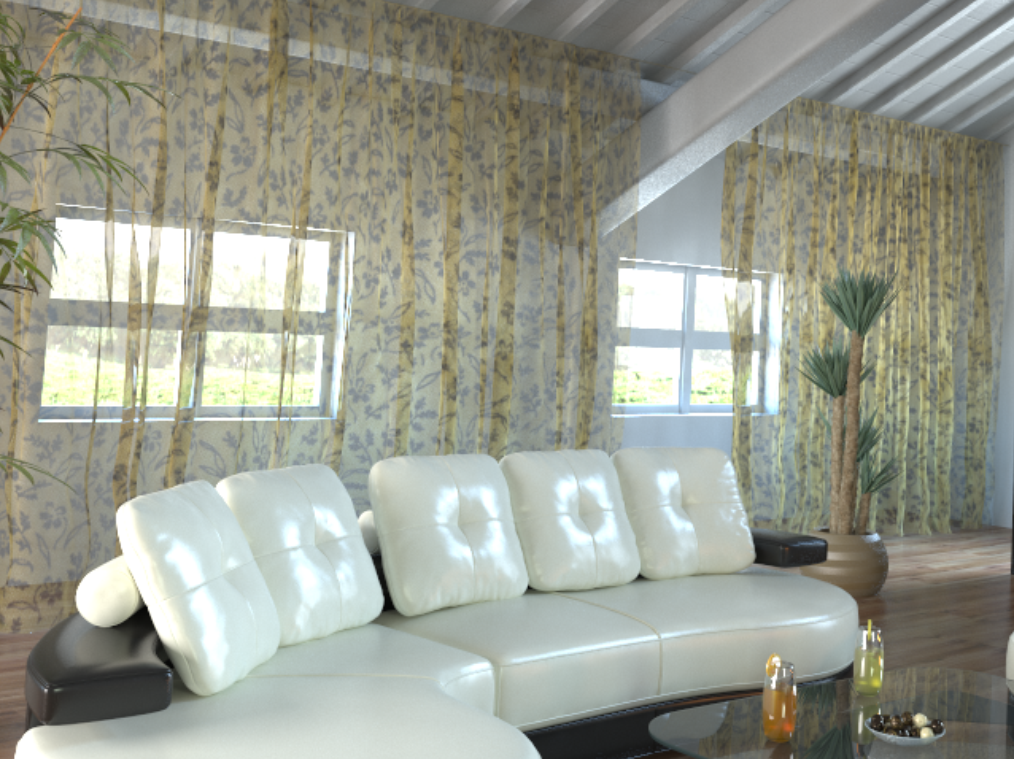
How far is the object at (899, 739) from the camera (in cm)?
316.7
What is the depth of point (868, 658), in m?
3.522
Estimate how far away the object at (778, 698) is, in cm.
312.5
